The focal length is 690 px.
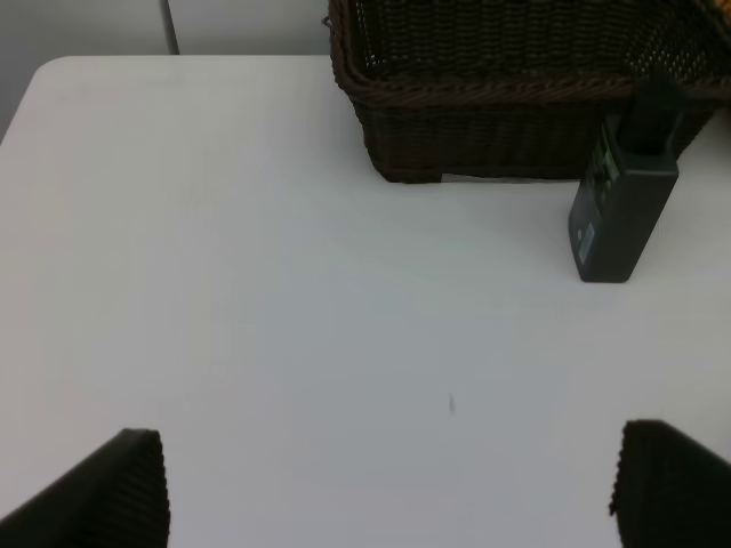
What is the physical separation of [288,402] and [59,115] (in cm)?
33.9

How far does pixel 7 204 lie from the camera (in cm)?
51.3

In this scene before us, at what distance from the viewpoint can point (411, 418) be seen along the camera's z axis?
409mm

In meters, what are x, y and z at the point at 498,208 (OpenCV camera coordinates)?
(0.096, -0.053, 0.525)

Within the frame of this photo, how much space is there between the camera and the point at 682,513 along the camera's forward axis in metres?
0.100

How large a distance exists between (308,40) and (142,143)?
208 millimetres

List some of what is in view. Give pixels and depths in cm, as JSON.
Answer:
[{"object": "pump bottle", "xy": [623, 206], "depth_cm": 42.0}]

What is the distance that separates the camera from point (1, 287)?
18.28 inches

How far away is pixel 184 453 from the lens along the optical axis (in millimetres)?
391

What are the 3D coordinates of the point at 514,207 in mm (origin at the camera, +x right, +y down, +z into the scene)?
(109, -54, 526)

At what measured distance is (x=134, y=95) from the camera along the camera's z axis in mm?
601

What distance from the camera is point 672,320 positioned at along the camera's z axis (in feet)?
1.513

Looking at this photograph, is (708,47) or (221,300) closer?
(221,300)

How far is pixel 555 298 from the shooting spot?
1.542ft

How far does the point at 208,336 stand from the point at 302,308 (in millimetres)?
62

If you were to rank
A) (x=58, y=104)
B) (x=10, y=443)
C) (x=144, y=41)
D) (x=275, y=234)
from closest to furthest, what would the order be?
(x=10, y=443), (x=275, y=234), (x=58, y=104), (x=144, y=41)

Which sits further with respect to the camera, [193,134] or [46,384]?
[193,134]

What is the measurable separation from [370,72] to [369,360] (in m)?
0.284
